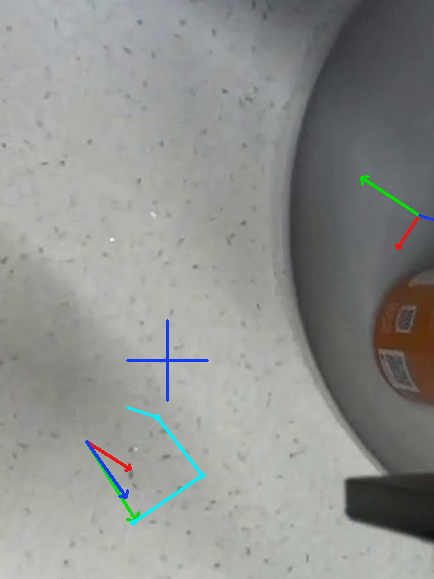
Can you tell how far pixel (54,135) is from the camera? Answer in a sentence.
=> As far as I can tell, pixel (54,135) is 33.7 centimeters from the camera.
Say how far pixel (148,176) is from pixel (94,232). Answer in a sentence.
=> The estimated distance from pixel (94,232) to pixel (148,176) is 2.9 centimeters.
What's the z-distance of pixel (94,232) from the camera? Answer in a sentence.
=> From where the picture was taken, pixel (94,232) is about 33.9 centimeters away.
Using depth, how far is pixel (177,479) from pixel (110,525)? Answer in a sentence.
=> Measured point to point, pixel (177,479) and pixel (110,525) are 3.0 centimeters apart.
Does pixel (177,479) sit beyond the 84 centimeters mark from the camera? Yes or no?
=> No
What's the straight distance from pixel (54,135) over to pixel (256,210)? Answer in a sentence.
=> Going straight from pixel (54,135) to pixel (256,210) covers 7.8 centimeters.
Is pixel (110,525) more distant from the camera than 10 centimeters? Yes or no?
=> Yes
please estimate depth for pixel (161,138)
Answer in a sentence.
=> Pixel (161,138) has a depth from the camera of 34.7 centimeters.
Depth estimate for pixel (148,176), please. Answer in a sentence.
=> Looking through the camera, pixel (148,176) is about 34.5 centimeters away.
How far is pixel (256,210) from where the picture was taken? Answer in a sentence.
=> From where the picture was taken, pixel (256,210) is about 35.6 centimeters away.
